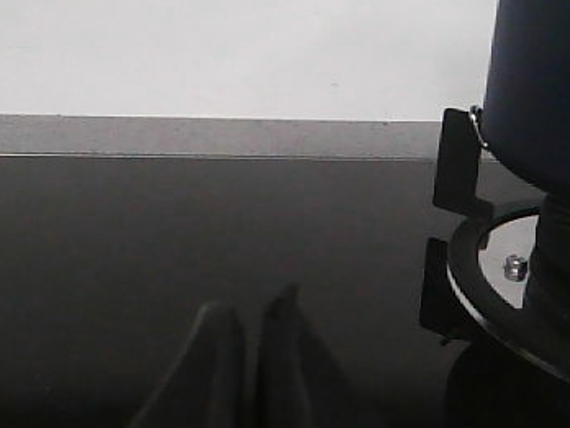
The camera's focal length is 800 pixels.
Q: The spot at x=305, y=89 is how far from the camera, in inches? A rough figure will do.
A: 22
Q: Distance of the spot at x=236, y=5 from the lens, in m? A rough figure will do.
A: 0.53
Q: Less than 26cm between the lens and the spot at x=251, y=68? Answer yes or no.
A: No
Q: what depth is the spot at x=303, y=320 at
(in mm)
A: 327
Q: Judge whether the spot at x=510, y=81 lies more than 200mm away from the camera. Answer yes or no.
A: Yes
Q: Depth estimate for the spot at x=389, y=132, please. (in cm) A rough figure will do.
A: 55
